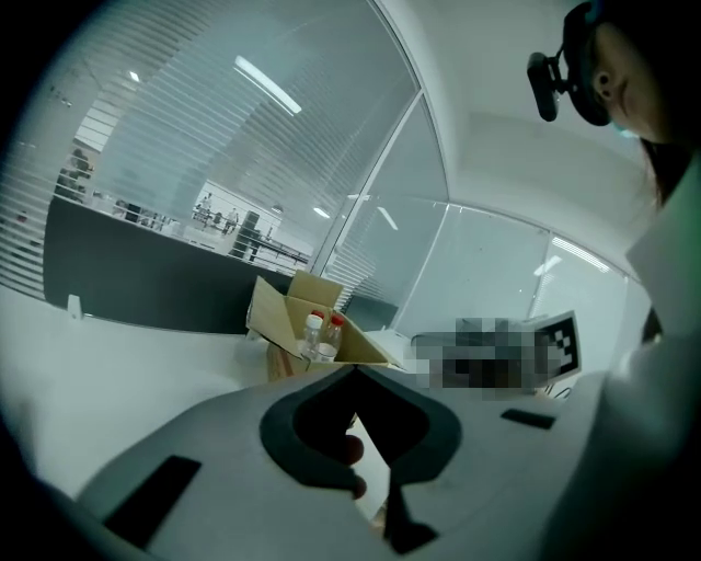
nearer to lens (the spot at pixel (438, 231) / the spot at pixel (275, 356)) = the spot at pixel (275, 356)
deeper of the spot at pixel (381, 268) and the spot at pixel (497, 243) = the spot at pixel (497, 243)
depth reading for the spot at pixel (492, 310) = 51.1 inches
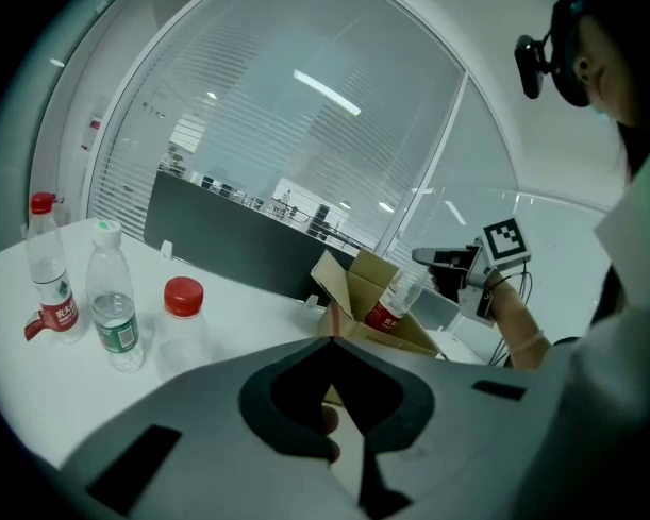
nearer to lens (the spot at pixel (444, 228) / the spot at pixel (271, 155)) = the spot at pixel (271, 155)
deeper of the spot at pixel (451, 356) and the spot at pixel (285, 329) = the spot at pixel (451, 356)
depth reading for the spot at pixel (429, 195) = 25.1 inches
